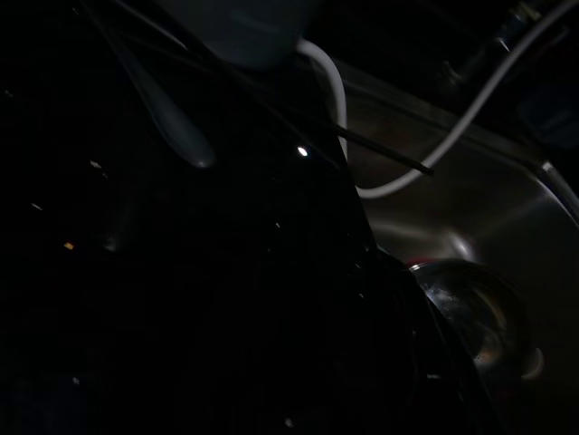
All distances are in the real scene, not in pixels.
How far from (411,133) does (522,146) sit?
237mm

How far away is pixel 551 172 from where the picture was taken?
575mm

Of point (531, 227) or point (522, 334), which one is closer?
point (522, 334)

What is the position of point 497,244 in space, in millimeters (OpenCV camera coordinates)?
(366, 38, 632)

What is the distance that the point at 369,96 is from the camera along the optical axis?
37.8 centimetres

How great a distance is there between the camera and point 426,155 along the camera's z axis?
481 mm

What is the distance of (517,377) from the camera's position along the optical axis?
1.346 feet

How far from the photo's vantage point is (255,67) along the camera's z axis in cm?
24.0

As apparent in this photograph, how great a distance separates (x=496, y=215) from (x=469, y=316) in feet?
0.804

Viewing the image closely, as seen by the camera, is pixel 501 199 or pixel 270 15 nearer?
pixel 270 15

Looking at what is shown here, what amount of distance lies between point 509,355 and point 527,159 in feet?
1.004

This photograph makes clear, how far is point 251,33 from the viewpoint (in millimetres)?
214

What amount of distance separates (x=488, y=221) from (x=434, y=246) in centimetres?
10.0

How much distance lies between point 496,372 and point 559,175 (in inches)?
14.19

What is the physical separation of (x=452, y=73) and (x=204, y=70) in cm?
43.1

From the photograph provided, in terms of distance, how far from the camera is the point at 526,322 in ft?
1.406

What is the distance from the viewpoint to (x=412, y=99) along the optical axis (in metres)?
0.417

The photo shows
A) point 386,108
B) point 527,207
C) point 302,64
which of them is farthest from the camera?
point 527,207

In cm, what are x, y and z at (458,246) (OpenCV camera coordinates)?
(31.0, 4.5, 66.2)

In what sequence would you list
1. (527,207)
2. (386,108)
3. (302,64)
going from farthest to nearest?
(527,207), (386,108), (302,64)

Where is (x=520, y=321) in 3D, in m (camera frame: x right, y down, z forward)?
(0.278, 0.119, 0.431)

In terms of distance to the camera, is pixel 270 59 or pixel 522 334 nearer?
pixel 270 59

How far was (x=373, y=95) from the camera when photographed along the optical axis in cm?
37.9
